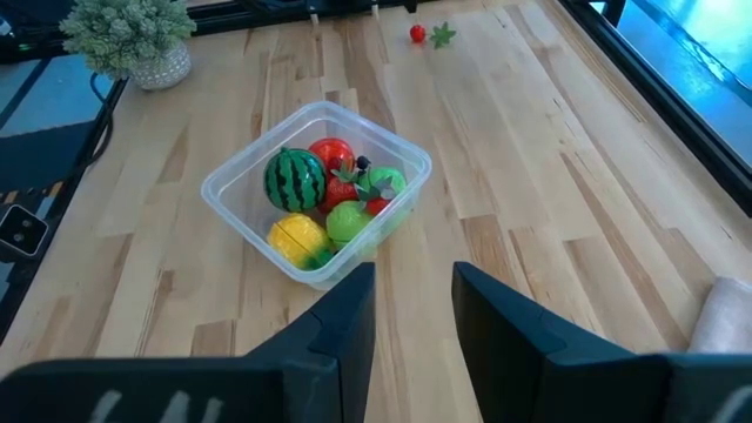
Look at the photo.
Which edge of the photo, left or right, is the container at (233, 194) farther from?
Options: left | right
right
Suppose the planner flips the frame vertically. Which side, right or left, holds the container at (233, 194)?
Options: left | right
left
